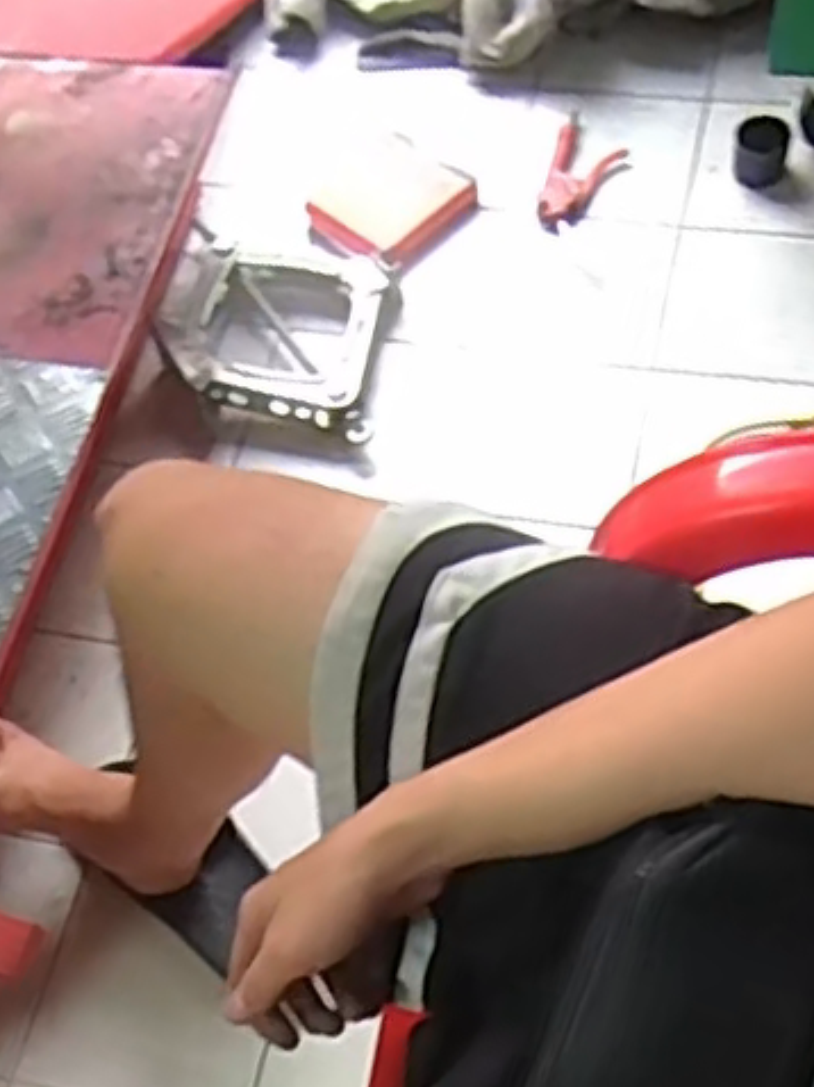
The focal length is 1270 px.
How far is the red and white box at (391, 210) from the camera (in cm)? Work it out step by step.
Edges: (323, 165), (445, 236)
Real span ≈ 15.6 cm
Span in pixels = √((445 − 323)² + (236 − 165)²) = 141 px
Distance from the camera = focal length × real span ÷ span in pixels = 1270 × 15.6 ÷ 141 = 140.5 cm
